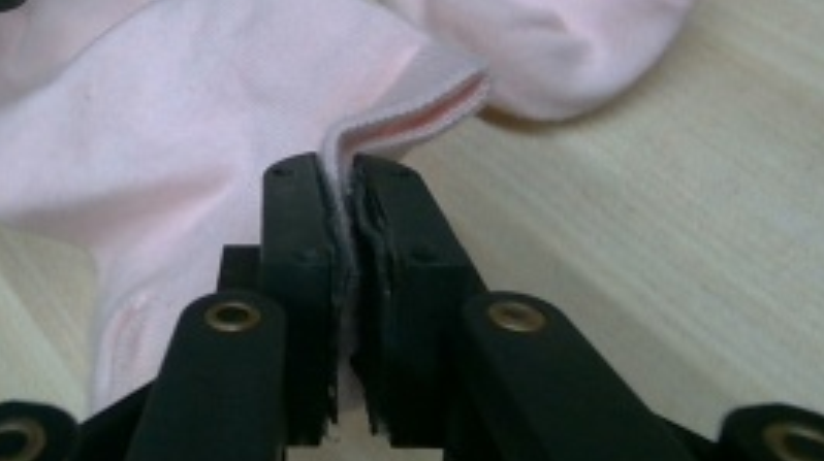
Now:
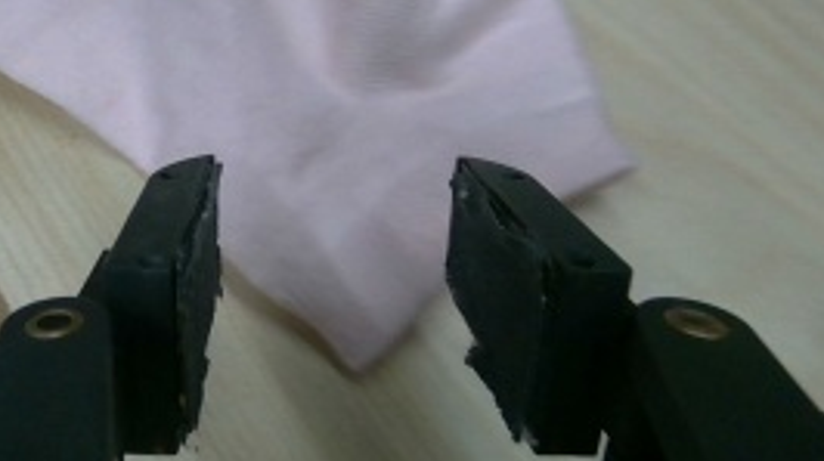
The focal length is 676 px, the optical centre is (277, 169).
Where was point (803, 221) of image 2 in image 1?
out of view
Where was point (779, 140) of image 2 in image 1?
out of view
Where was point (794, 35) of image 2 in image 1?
out of view
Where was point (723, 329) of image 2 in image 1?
on the gripper
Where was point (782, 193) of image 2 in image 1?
out of view
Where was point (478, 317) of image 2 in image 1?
on the gripper
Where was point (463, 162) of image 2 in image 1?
on the gripper
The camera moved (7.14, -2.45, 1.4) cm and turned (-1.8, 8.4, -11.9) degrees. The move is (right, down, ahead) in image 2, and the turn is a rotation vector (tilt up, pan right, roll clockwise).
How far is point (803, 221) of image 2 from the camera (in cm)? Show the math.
Same point in image 1: out of view, so can't triangulate
Estimated depth ≈ 13.0 cm
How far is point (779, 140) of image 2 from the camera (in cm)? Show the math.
Same point in image 1: out of view, so can't triangulate
Estimated depth ≈ 13.6 cm
